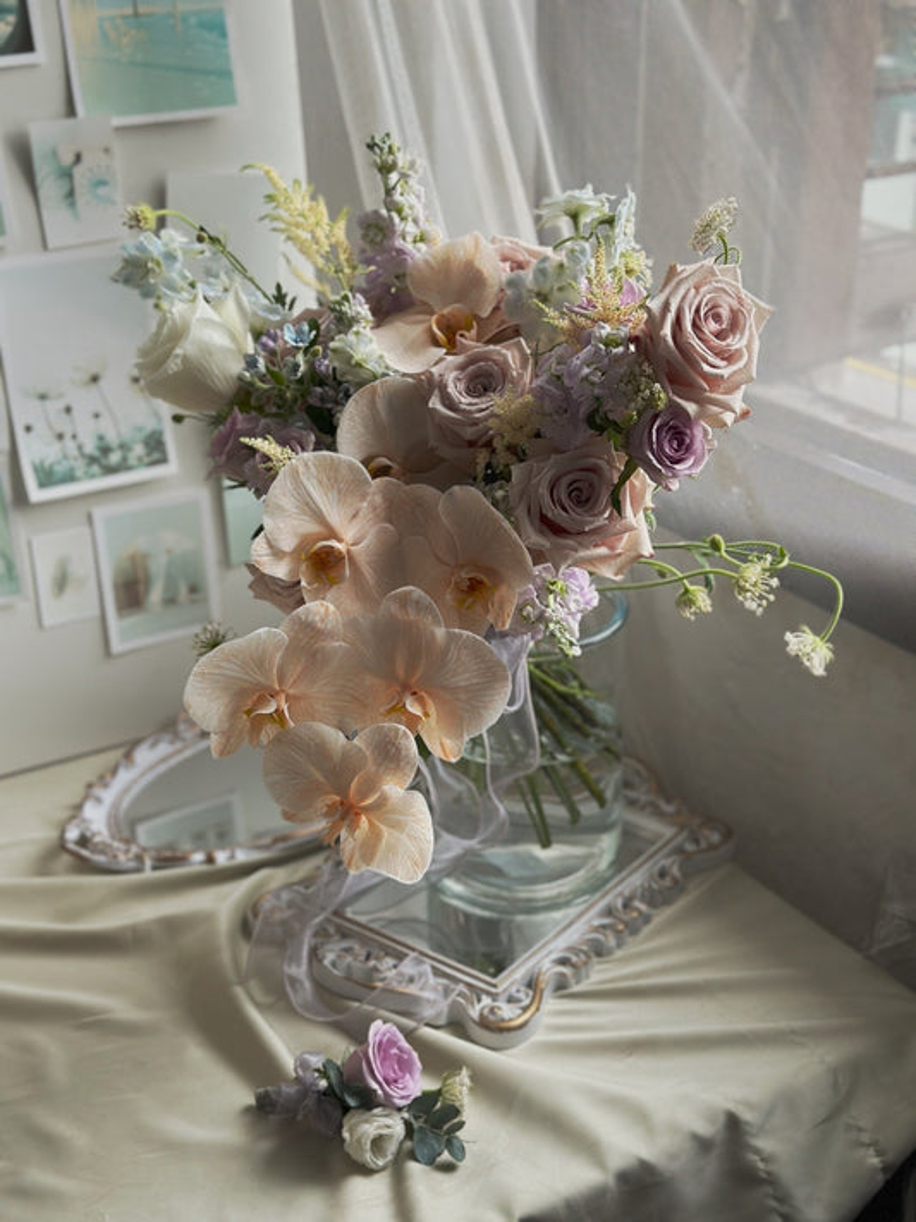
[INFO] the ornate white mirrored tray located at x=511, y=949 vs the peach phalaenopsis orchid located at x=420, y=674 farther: The ornate white mirrored tray.
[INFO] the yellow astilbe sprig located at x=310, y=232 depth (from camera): 1.28 meters.
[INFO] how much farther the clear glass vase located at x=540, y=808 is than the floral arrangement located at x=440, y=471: 0.20 meters.
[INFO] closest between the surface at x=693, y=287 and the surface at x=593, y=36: The surface at x=693, y=287.
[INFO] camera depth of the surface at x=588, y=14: 1.38 meters.
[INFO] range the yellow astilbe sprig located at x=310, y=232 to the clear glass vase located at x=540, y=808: 0.39 meters.
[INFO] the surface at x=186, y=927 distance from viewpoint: 1.43 meters.
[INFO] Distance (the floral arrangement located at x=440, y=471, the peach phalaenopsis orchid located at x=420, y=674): 0.13 meters.
